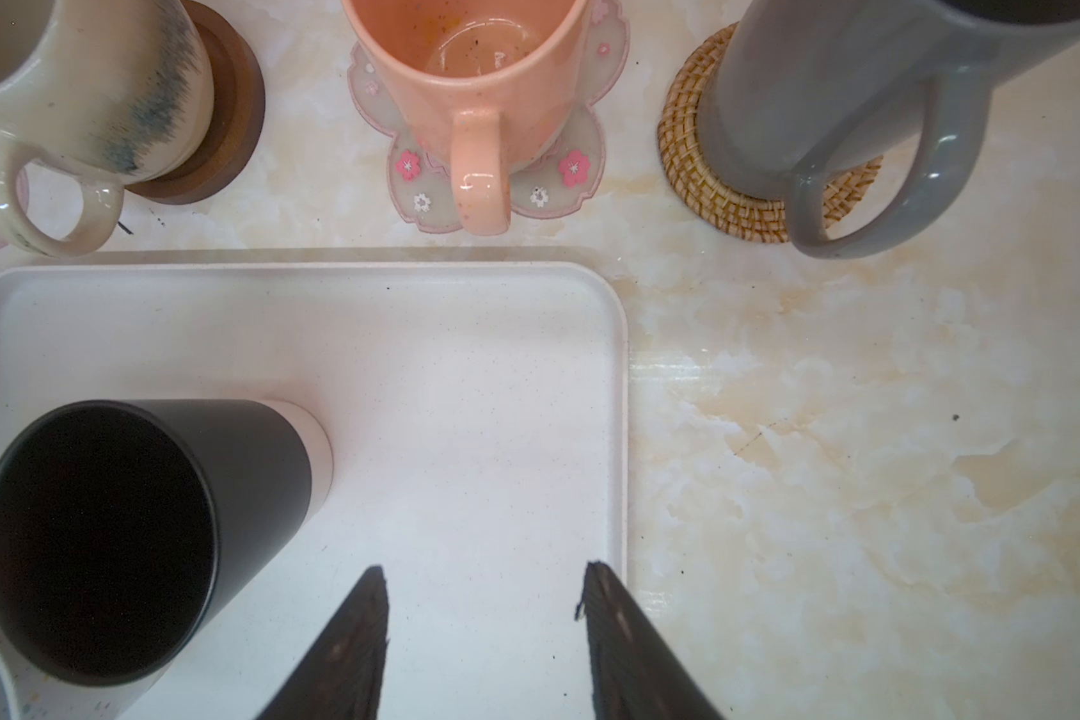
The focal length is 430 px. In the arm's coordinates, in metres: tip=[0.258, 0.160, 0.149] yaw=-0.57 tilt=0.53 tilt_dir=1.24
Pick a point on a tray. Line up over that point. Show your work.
Tray: at (463, 376)
Spot straight below the gripper: (513, 460)
Gap right in the picture ≈ -0.026 m
Gap up in the picture ≈ 0.043 m
Picture right, in the arm's axes = (cos(yaw), sin(yaw)) = (cos(-0.57), sin(-0.57)) = (0.842, -0.540)
Picture up, in the arm's axes = (-sin(yaw), cos(yaw)) = (0.540, 0.842)
Move = gap right × picture right + gap up × picture up = -0.026 × (0.842, -0.540) + 0.043 × (0.540, 0.842) = (0.001, 0.050) m
Target = tip + move = (0.258, 0.160) + (0.001, 0.050) = (0.259, 0.210) m
Length of the move = √(0.001² + 0.050²) = 0.050 m
Already lined up (within 0.02 m)? 0.050 ≥ 0.02, so no
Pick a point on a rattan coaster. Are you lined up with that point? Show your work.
Rattan coaster: at (701, 169)
Spot straight below the gripper: (513, 460)
Gap right in the picture ≈ 0.097 m
Gap up in the picture ≈ 0.140 m
Picture right, in the arm's axes = (cos(yaw), sin(yaw)) = (cos(-0.57), sin(-0.57)) = (0.842, -0.540)
Picture up, in the arm's axes = (-sin(yaw), cos(yaw)) = (0.540, 0.842)
Move = gap right × picture right + gap up × picture up = 0.097 × (0.842, -0.540) + 0.140 × (0.540, 0.842) = (0.157, 0.066) m
Target = tip + move = (0.258, 0.160) + (0.157, 0.066) = (0.415, 0.226) m
Length of the move = √(0.157² + 0.066²) = 0.170 m
Lined up (within 0.02 m)? 0.170 ≥ 0.02, so no
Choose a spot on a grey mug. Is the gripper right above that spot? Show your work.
Grey mug: at (848, 77)
Spot straight below the gripper: (513, 460)
Gap right in the picture ≈ 0.109 m
Gap up in the picture ≈ 0.129 m
Picture right, in the arm's axes = (cos(yaw), sin(yaw)) = (cos(-0.57), sin(-0.57)) = (0.842, -0.540)
Picture up, in the arm's axes = (-sin(yaw), cos(yaw)) = (0.540, 0.842)
Move = gap right × picture right + gap up × picture up = 0.109 × (0.842, -0.540) + 0.129 × (0.540, 0.842) = (0.161, 0.050) m
Target = tip + move = (0.258, 0.160) + (0.161, 0.050) = (0.419, 0.210) m
Length of the move = √(0.161² + 0.050²) = 0.169 m
Lined up (within 0.02 m)? 0.169 ≥ 0.02, so no
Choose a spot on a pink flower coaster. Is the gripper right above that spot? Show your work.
Pink flower coaster: at (569, 169)
Spot straight below the gripper: (513, 460)
Gap right in the picture ≈ 0.031 m
Gap up in the picture ≈ 0.145 m
Picture right, in the arm's axes = (cos(yaw), sin(yaw)) = (cos(-0.57), sin(-0.57)) = (0.842, -0.540)
Picture up, in the arm's axes = (-sin(yaw), cos(yaw)) = (0.540, 0.842)
Move = gap right × picture right + gap up × picture up = 0.031 × (0.842, -0.540) + 0.145 × (0.540, 0.842) = (0.104, 0.105) m
Target = tip + move = (0.258, 0.160) + (0.104, 0.105) = (0.362, 0.265) m
Length of the move = √(0.104² + 0.105²) = 0.148 m
Lined up (within 0.02 m)? 0.148 ≥ 0.02, so no
